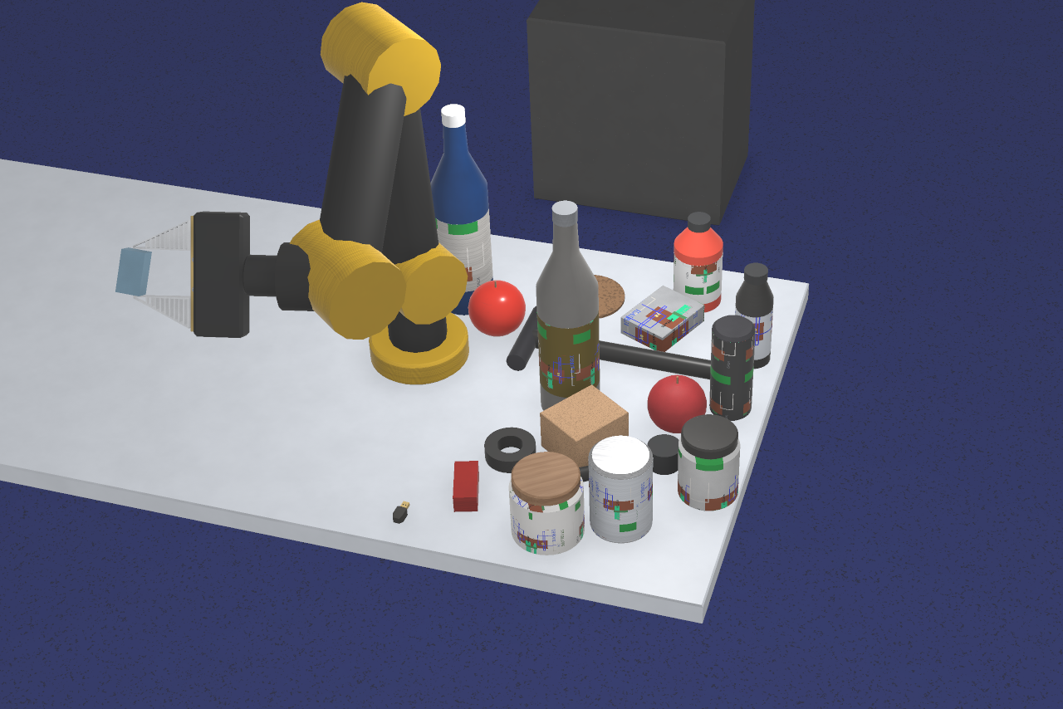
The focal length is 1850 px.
[request] At what distance from the camera does the plug at <400, 512> appear, in metres?
[reply] 2.20 meters
[request] Who's farther from the camera here, the surface at <411, 33> or the bottle at <698, 261>?
[reply] The bottle at <698, 261>
[request] How far into the scene is the surface at <377, 14>, counting from the camera, in metres?
[reply] 2.15 meters
[request] Which one's further back, the surface at <253, 62> or the block at <133, 271>?
[reply] The surface at <253, 62>
[request] Need depth of the surface at <616, 542> from the camera. I need it in metres.
[reply] 2.16 meters
